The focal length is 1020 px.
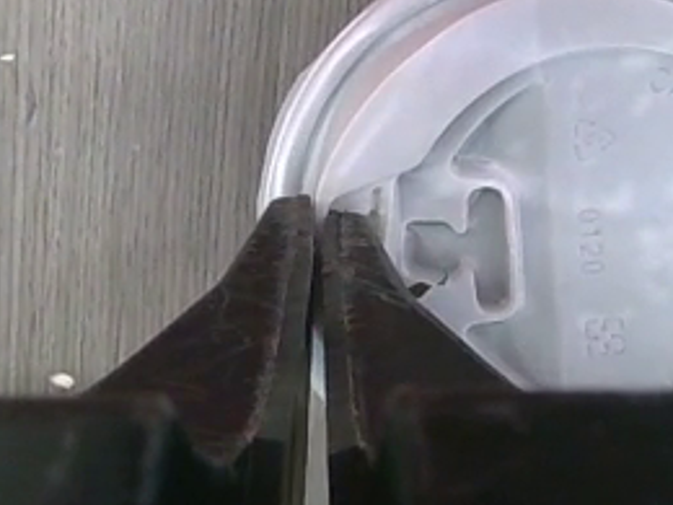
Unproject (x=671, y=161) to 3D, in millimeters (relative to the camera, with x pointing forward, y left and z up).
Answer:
(153, -51, 14)

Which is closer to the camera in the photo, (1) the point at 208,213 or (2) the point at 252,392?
(2) the point at 252,392

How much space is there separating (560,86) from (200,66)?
0.370ft

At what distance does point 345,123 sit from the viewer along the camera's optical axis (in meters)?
0.15

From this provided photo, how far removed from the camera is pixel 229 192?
0.810 ft

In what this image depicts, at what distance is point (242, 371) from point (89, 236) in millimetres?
168

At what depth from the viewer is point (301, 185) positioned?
0.16 m

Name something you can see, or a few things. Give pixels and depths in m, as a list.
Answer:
- coffee cup (588, 192): 0.155 m

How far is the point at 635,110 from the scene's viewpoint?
0.15m

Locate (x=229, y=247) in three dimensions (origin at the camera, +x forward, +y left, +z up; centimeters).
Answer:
(25.1, 2.6, 0.2)

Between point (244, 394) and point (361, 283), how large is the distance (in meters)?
0.03

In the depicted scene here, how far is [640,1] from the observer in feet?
0.47

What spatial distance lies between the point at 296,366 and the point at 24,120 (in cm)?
16.5

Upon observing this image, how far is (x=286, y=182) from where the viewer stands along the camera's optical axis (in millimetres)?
156

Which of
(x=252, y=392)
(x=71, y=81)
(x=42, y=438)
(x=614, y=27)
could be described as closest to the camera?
(x=42, y=438)

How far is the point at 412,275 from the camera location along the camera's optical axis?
157 mm

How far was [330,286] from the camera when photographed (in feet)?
0.36

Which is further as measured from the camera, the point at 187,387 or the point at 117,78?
the point at 117,78
